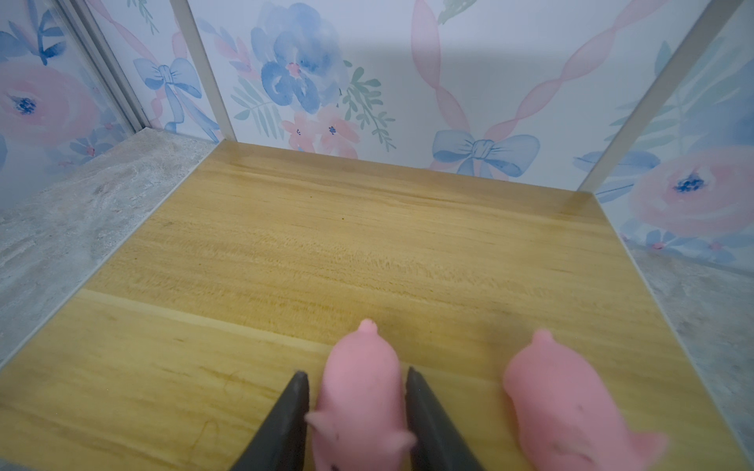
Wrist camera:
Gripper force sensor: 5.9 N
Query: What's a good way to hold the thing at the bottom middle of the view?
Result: Gently, by its sides
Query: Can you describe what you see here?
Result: Two pink, pig-like toys are on a wooden surface, one of them between dark gripper fingers, with flowery panels behind.
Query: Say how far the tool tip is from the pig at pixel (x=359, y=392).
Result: The gap from the gripper tips to the pig at pixel (x=359, y=392) is around 0.6 in.
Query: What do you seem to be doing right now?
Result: Grasping a pink toy
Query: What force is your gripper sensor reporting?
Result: My gripper force sensor reads 5.9 N.
